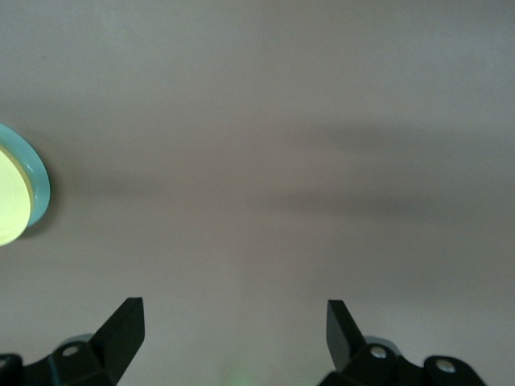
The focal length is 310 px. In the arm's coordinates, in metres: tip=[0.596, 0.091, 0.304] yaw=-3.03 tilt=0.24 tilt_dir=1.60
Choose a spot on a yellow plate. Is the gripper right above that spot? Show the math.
Yellow plate: pixel (14, 185)
Where the gripper would land: (253, 162)
Error right in the picture: about -0.324 m
Error up in the picture: about -0.016 m
Picture right, in the arm's axes = (cos(yaw), sin(yaw)) = (cos(-3.03), sin(-3.03)) = (-0.994, -0.111)
Picture up, in the arm's axes = (-sin(yaw), cos(yaw)) = (0.111, -0.994)
Move = error right * picture right + error up * picture up = -0.324 * (-0.994, -0.111) + (-0.016) * (0.111, -0.994) = (0.320, 0.052) m
Goal = tip + move = (0.596, 0.091) + (0.320, 0.052) = (0.916, 0.143) m
Length of the move = sqrt(0.320^2 + 0.052^2) = 0.324 m
Lined up (within 0.02 m)? 0.324 >= 0.02, so no
